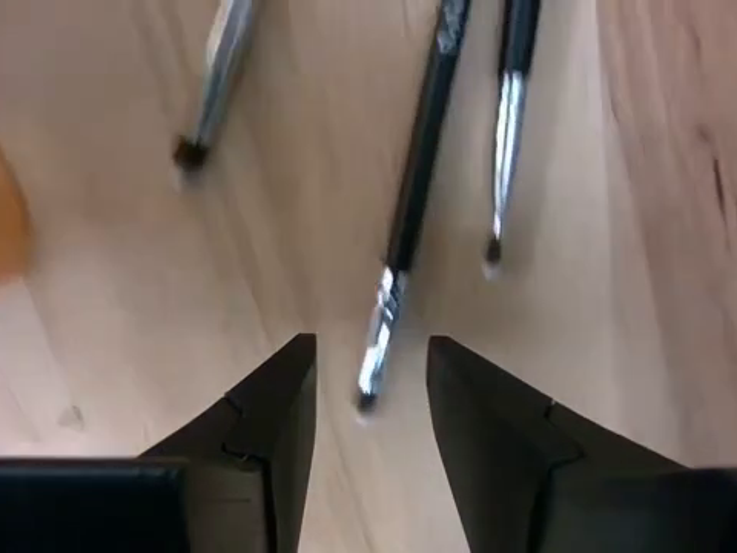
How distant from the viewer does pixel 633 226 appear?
4.25 inches

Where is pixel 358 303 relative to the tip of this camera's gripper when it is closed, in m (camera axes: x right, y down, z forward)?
(-0.004, -0.014, 0.004)

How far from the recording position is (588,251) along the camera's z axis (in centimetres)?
11.0

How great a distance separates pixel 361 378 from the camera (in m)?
0.119

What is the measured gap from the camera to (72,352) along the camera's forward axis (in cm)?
11.9

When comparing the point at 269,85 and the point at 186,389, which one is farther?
the point at 186,389

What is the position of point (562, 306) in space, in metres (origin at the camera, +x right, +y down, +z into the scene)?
(0.043, 0.007, 0.113)

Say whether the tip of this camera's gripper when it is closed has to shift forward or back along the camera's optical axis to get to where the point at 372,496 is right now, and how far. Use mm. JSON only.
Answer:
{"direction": "forward", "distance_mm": 19}

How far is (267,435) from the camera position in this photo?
2.48 inches

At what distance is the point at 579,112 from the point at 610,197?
1.9 centimetres

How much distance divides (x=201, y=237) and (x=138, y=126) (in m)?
0.027

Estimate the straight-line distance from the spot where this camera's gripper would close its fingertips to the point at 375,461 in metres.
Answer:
0.031

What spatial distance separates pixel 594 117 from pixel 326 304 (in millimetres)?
67

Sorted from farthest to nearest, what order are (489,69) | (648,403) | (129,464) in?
(648,403) → (489,69) → (129,464)

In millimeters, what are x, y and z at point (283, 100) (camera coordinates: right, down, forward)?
(-18, -36, 101)

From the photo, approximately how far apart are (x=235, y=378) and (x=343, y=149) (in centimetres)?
6.1

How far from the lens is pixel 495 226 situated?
0.108m

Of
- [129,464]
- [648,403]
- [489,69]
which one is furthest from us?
[648,403]

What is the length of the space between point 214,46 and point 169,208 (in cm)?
3.5

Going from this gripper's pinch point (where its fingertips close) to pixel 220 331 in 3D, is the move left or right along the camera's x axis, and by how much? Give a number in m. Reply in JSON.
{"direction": "left", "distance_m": 0.037}

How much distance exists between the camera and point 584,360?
11.7cm

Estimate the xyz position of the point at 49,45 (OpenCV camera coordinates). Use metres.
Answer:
(-0.067, -0.048, 0.098)

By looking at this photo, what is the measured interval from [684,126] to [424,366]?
0.072 metres

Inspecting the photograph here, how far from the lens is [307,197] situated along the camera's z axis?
0.107m

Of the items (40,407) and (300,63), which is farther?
(40,407)

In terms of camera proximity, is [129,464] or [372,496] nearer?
[129,464]

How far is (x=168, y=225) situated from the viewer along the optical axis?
10.9cm
